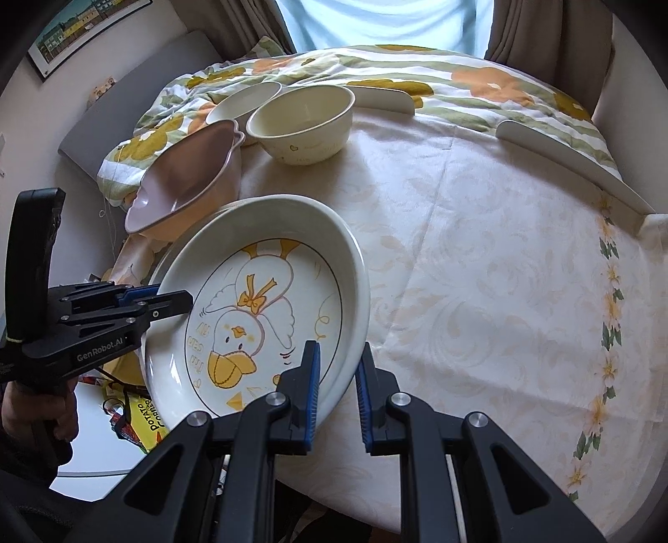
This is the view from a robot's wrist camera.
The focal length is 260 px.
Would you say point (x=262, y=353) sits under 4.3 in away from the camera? no
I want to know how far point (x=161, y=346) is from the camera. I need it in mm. 148 mm
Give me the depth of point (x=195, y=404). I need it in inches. 5.2 in
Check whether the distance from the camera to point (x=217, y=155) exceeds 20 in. no
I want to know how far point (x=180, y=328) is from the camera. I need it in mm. 167 mm
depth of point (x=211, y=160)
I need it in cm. 26.7 cm
